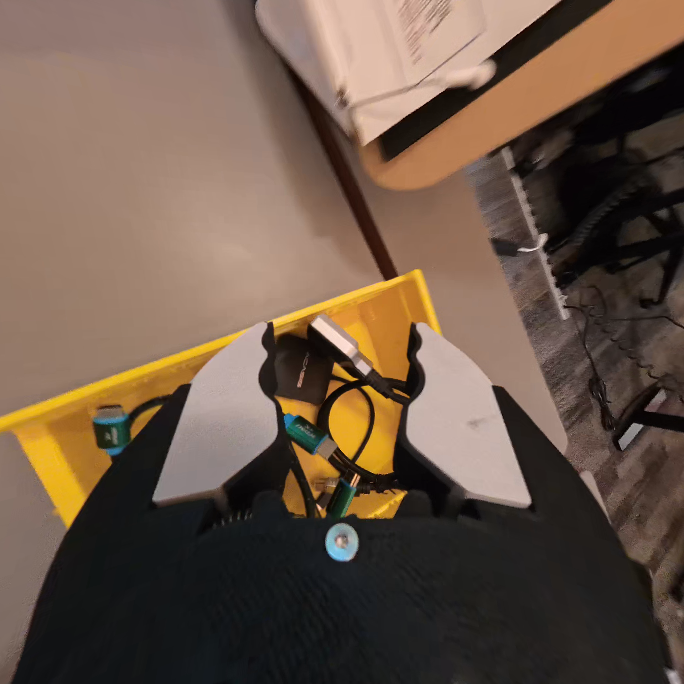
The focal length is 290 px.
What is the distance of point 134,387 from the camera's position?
0.24 metres

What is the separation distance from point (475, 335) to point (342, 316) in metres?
0.20

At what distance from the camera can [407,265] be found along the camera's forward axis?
34.8 centimetres

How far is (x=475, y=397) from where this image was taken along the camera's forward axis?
0.281 ft

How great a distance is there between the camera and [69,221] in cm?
23.0

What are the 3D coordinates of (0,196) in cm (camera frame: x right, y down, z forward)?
(-25.7, -10.9, 21.5)

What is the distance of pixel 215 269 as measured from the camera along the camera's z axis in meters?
0.27

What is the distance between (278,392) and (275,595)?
237 millimetres

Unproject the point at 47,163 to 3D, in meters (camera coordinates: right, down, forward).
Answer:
(-0.231, -0.140, 0.225)

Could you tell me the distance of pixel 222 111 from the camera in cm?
27.1

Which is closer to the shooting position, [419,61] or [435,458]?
[435,458]

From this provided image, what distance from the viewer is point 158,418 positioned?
0.08m

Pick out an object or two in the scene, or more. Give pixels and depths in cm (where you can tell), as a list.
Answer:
- yellow bin [237, 338]
- grey HDMI switch [338, 342]: 19.6 cm
- black box [301, 372]: 28.4 cm

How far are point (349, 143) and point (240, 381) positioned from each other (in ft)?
1.08

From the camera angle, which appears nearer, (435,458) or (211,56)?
(435,458)

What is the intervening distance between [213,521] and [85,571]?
2.0cm

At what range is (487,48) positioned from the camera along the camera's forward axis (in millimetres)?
161
